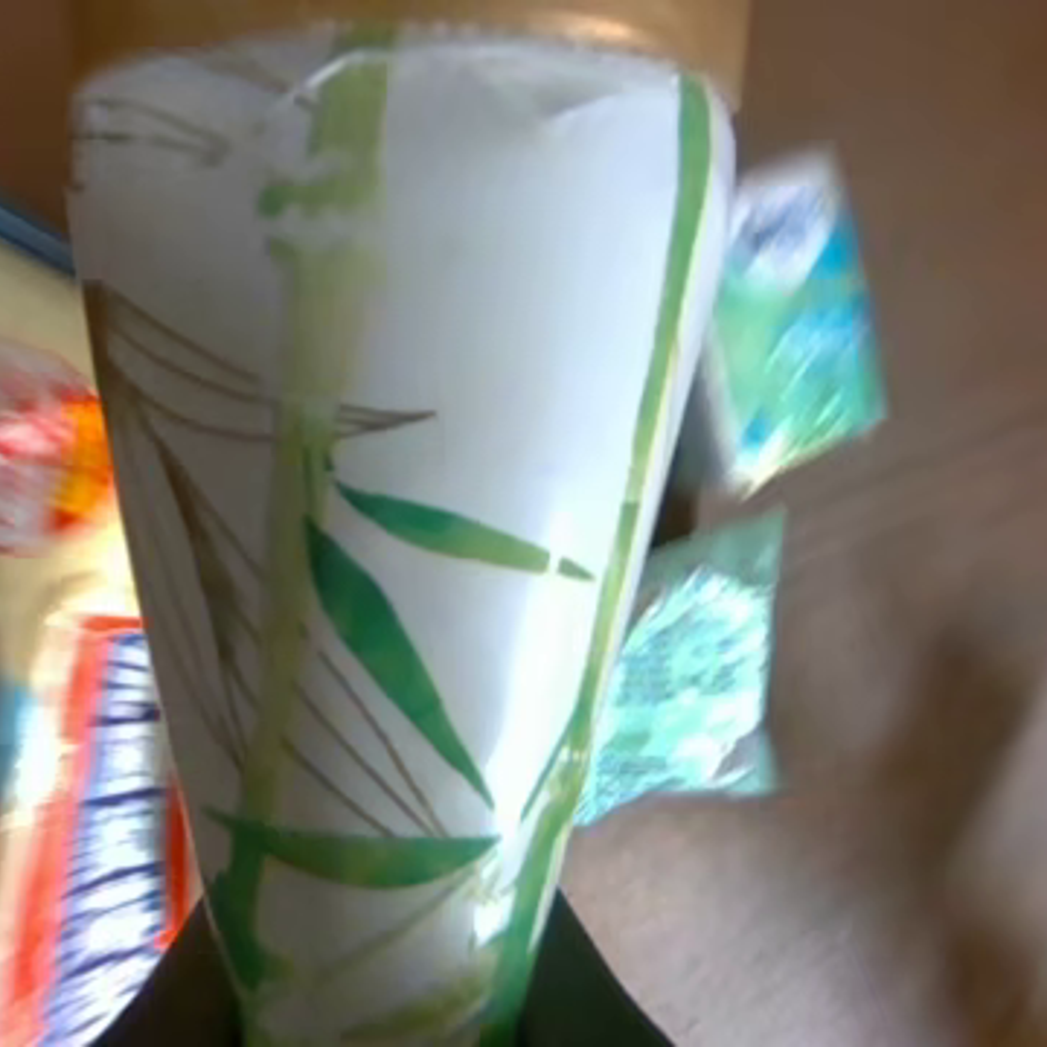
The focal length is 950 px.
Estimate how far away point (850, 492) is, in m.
0.301
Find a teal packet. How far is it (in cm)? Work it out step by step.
Position in the image: (789, 382)
Edge pixels: (758, 171), (797, 459)
Size in pixels = √((797 - 758)² + (459 - 171)²) = 291 px
Physical size ≈ 7.5 cm
Distance = focal length × physical size / size in pixels = 950 × 7.5 / 291 = 24.5 cm
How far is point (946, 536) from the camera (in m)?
0.319
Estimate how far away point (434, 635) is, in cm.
6.1
